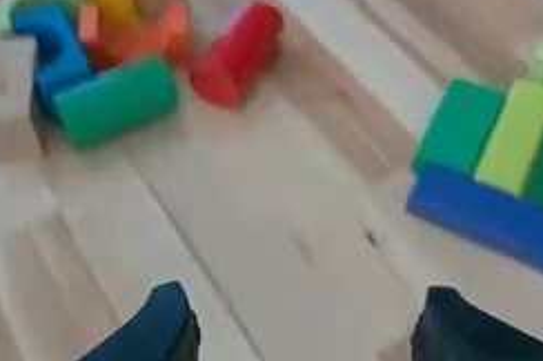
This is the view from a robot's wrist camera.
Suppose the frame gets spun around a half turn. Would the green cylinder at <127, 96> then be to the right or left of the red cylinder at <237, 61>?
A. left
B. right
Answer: B. right
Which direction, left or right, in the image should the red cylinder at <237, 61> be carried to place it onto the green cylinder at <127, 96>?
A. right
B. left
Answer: B. left
